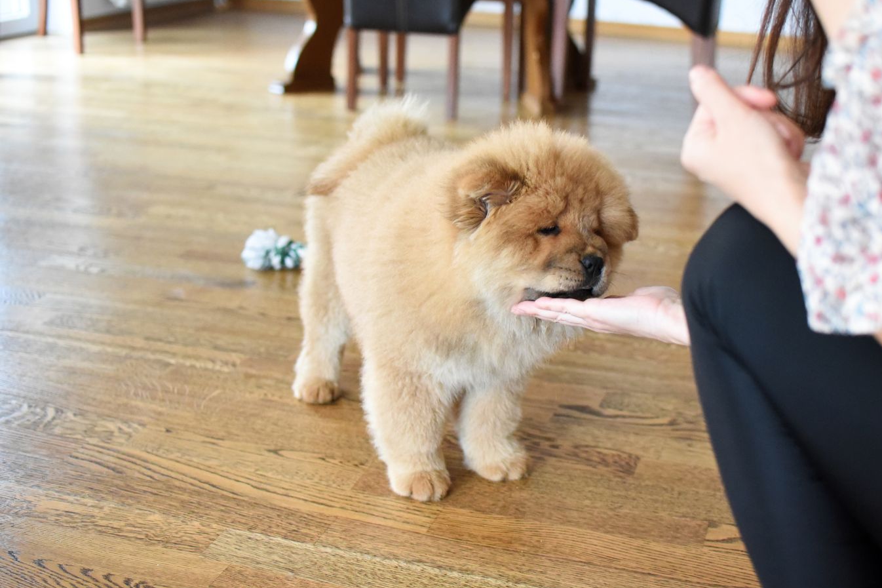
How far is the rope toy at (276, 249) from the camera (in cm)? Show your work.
Edges: (241, 251), (305, 250)
Real size ≈ 15.1 cm
Size in the image = √((305 - 241)² + (251 - 250)²) = 64 px
Focal length ≈ 1000 px
Distance = focal length × real size / size in the image = 1000 × 15.1 / 64 = 235.9 cm
